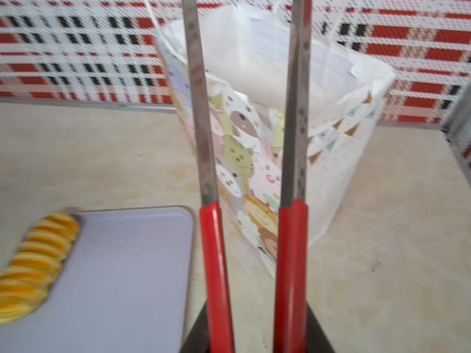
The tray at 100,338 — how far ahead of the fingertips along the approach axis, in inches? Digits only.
5.4
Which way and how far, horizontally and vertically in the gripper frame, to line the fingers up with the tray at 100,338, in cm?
left: 19.7, down: 24.5
